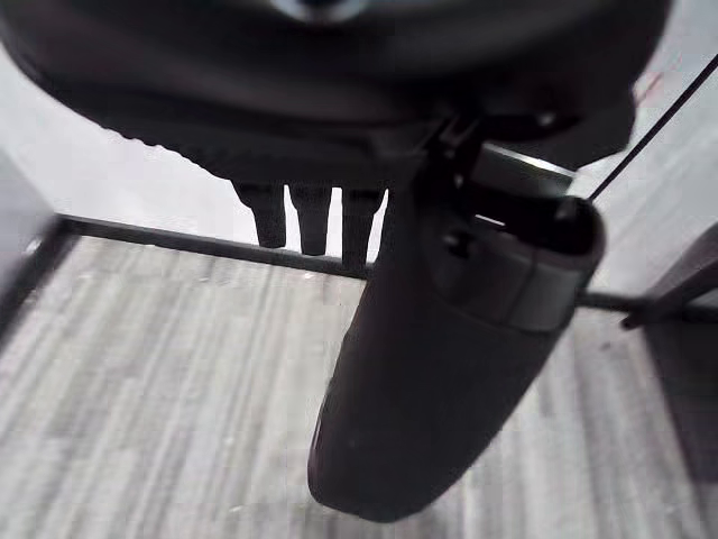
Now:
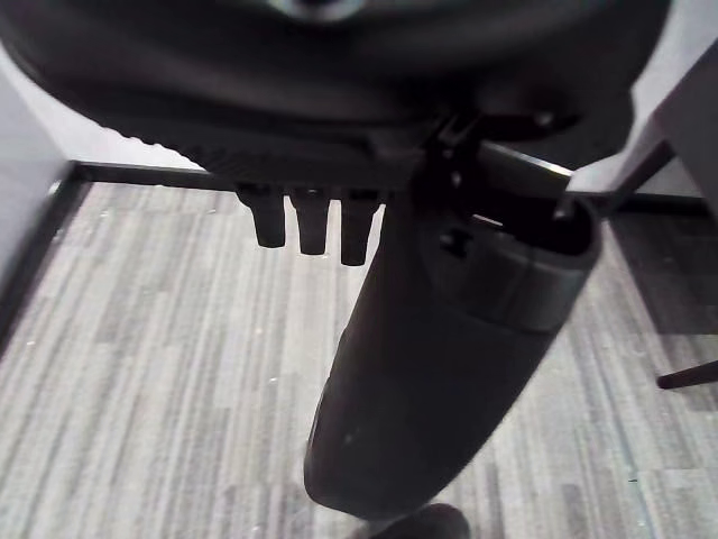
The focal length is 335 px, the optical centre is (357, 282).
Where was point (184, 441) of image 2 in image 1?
out of view
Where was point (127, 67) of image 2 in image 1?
on the gripper
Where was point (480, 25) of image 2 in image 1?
on the gripper
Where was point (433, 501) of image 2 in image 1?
out of view
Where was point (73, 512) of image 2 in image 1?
out of view
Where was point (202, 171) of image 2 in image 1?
moved
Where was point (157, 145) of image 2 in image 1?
on the gripper
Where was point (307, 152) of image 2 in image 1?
on the gripper
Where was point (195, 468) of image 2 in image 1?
out of view
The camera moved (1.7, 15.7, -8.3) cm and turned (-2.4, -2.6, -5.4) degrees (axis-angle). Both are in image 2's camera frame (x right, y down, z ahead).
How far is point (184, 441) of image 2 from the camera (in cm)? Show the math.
In image 1: out of view, so can't triangulate
Depth by eye ~ 56.9 cm
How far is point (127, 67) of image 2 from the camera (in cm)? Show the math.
In image 1: it moves with the camera, so can't triangulate
Depth by eye ~ 4.7 cm
